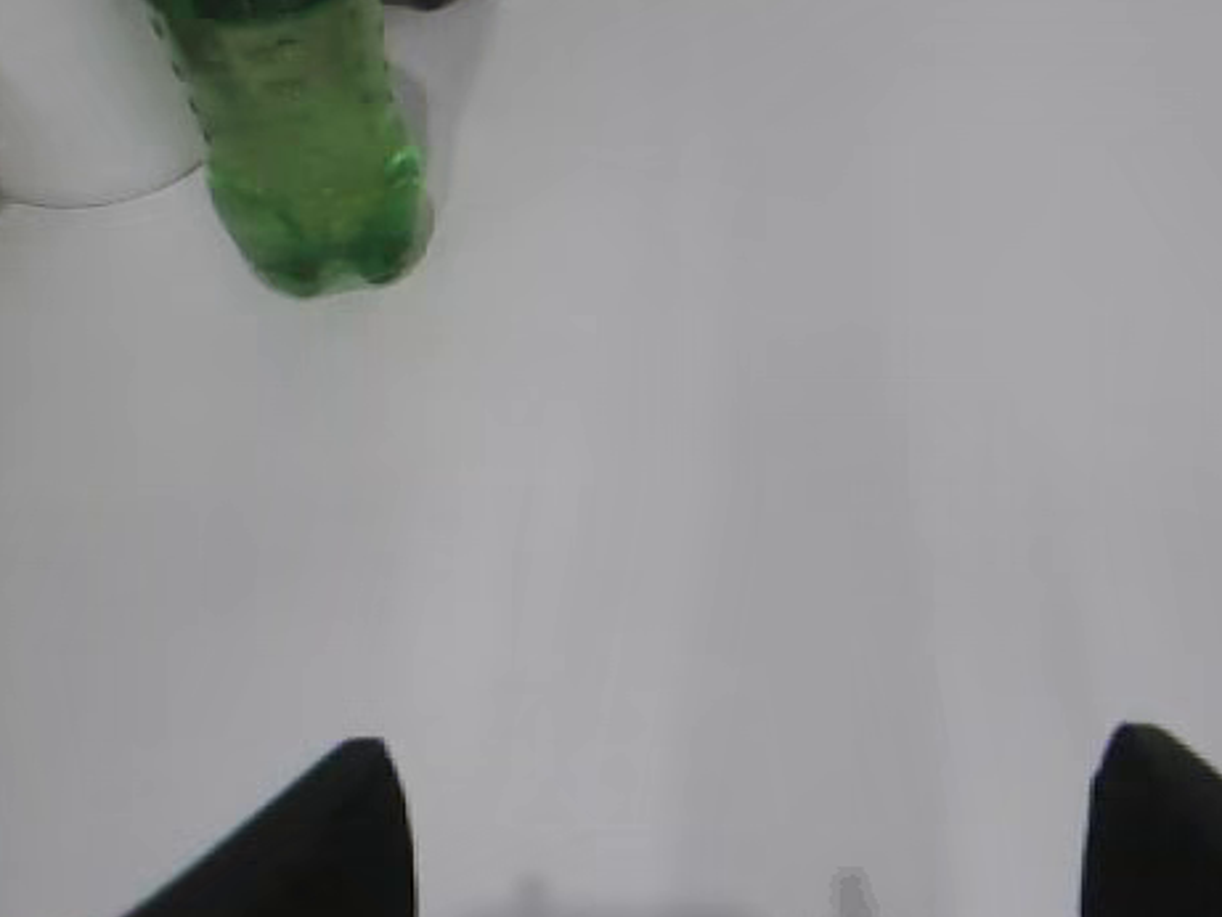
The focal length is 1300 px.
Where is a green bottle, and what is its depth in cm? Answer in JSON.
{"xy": [316, 168], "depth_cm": 31.1}
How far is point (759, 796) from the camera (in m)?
0.269
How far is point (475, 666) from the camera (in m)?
0.283
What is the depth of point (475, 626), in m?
0.289
